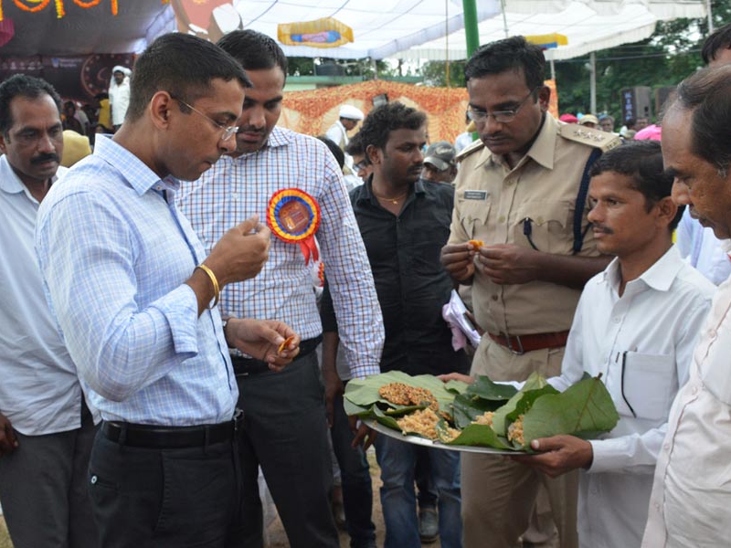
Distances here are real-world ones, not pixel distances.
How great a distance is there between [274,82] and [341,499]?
2888mm

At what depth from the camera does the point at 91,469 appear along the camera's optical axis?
6.98 feet

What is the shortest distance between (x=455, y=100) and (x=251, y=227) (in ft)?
48.4

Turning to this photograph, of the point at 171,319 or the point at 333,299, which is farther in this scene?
the point at 333,299

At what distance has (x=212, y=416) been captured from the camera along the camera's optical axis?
211cm

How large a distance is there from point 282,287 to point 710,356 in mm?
1535

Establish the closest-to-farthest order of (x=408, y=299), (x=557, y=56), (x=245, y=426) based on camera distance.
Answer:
(x=245, y=426) < (x=408, y=299) < (x=557, y=56)

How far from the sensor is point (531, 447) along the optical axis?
7.12 feet

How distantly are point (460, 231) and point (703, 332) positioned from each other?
1.55m

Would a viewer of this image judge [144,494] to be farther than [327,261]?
No

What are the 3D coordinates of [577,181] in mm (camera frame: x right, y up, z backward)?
(831, 363, -2950)

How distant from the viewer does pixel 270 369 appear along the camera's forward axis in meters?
2.62

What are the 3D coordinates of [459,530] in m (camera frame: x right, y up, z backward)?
(0.46, -1.27, -3.70)

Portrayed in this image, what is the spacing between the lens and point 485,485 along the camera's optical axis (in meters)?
3.02

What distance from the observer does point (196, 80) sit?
78.5 inches

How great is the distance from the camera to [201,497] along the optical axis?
2110 mm

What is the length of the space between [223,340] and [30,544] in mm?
1437

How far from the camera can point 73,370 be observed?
3.01 meters

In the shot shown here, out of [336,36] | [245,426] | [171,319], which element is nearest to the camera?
[171,319]

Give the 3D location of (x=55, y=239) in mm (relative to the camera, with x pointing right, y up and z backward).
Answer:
(-773, 85, -1840)

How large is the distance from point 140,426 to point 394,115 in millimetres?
2503

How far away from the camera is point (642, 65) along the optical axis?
4087 cm

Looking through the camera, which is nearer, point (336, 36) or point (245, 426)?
point (245, 426)
